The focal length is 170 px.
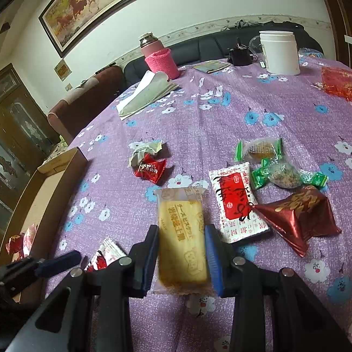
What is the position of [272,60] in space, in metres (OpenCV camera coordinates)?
(0.205, -0.256, 0.251)

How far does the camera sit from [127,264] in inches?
2.89

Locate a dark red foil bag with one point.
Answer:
(300,216)

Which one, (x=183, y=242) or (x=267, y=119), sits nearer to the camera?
(x=183, y=242)

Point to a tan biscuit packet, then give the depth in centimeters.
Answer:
[182,241], 11.1 centimeters

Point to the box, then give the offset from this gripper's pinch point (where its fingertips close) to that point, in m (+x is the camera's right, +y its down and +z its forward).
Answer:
(56, 189), offset (-0.201, -0.025, 0.095)

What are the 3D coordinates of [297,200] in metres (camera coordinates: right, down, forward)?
(0.076, 0.015, 0.084)

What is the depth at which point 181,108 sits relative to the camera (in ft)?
0.932

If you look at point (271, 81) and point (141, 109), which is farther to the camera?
point (141, 109)

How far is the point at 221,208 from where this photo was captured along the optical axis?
0.394 feet

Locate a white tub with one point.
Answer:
[280, 53]

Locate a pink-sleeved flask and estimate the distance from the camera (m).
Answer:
(159,58), 0.410 m

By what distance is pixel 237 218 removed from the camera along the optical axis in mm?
109

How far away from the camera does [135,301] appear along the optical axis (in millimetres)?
105

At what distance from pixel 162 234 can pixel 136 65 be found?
1.734m

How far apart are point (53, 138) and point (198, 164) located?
351.8cm

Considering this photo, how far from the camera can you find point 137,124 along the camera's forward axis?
0.315 m

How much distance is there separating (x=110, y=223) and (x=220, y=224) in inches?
4.90

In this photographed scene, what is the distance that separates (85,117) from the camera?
4.173 feet

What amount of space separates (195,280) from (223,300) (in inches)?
1.03

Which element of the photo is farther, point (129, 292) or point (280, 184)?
point (280, 184)

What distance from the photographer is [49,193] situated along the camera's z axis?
0.958 ft
